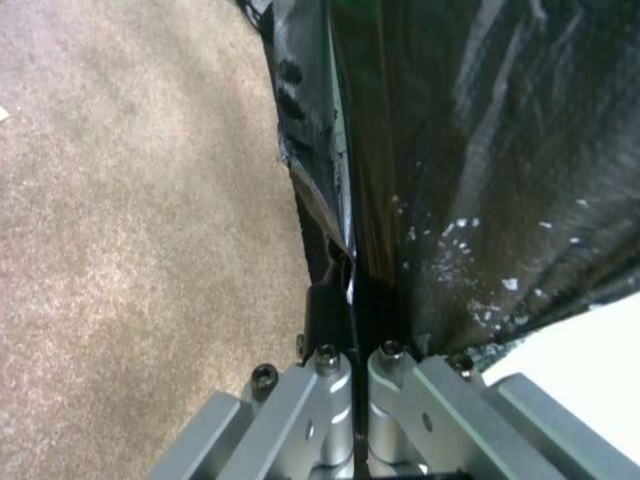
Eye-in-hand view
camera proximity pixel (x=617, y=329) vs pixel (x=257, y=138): pixel (x=617, y=329)
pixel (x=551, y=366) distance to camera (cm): 38
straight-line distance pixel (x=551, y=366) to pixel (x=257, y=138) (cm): 53
